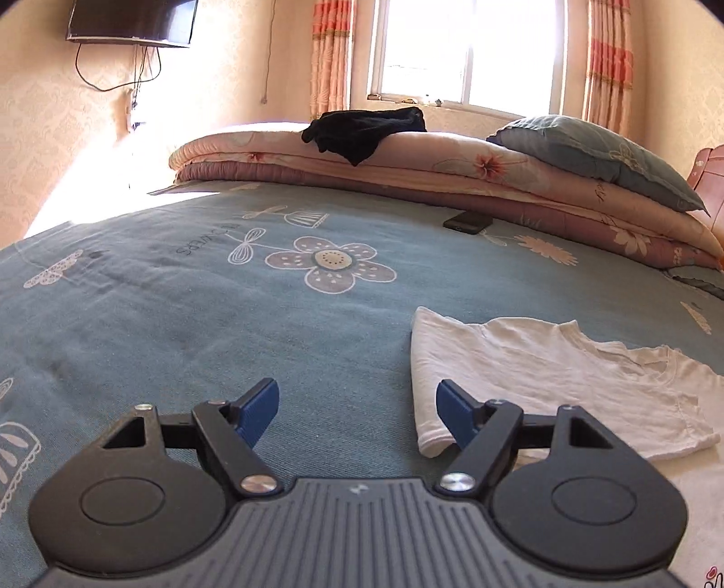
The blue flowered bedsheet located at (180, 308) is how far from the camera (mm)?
326mm
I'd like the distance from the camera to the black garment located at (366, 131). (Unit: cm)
76.7cm
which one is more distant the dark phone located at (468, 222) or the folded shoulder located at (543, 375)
the dark phone
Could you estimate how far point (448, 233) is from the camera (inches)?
25.0in
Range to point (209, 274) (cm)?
39.5cm
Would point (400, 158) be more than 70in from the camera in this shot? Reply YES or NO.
NO
